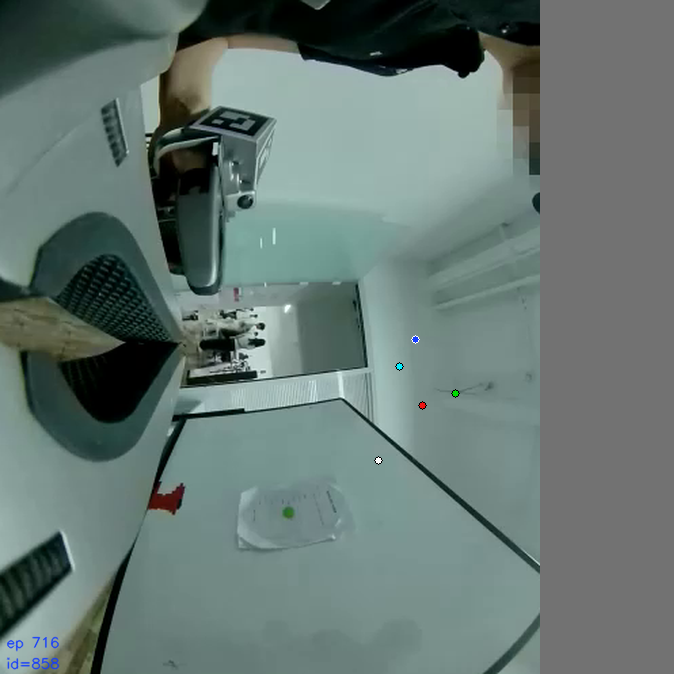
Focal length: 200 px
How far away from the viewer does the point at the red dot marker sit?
1.85 meters

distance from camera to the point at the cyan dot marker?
1.87 meters

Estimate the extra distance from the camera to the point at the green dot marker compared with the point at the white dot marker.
1.20 meters

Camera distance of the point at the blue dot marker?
1.94 meters

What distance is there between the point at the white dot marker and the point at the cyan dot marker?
1.67 meters

